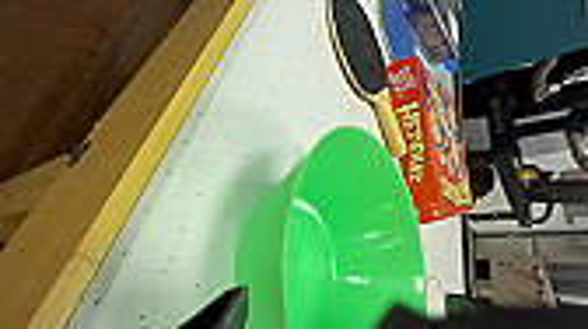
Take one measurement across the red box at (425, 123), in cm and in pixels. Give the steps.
Physical span ≈ 23.8 cm
Endpoints: (412, 57), (444, 215)
Span in the image = √((444 − 412)² + (215 − 57)²) = 161 px
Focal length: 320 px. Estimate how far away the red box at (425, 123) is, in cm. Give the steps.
Depth = focal length × physical span / span in the image = 320 × 23.8 / 161 = 47.3 cm
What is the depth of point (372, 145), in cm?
24.7
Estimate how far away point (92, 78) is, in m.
0.89
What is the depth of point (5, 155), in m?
0.72
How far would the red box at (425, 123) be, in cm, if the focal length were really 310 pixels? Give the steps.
Depth = focal length × physical span / span in the image = 310 × 23.8 / 161 = 45.8 cm
